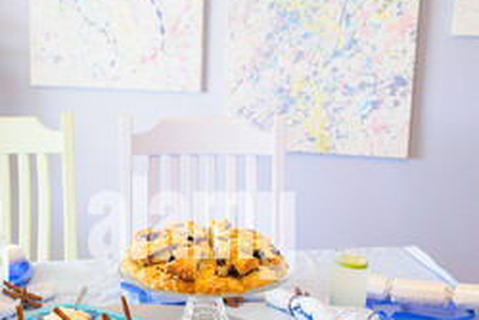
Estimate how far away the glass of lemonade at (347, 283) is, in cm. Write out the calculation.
Edges: (351, 250), (347, 307)
Real span ≈ 10.8 cm
Span in the image = sqrt((351 - 347)^2 + (307 - 250)^2) = 57 px
Focal length ≈ 810 px
Depth = focal length * real span / span in the image = 810 * 10.8 / 57 = 153.5 cm
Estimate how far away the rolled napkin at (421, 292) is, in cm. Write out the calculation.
Edges: (389, 290), (452, 295)
Real span ≈ 12.0 cm
Span in the image = sqrt((452 - 389)^2 + (295 - 290)^2) = 63 px
Depth = focal length * real span / span in the image = 810 * 12.0 / 63 = 154.3 cm
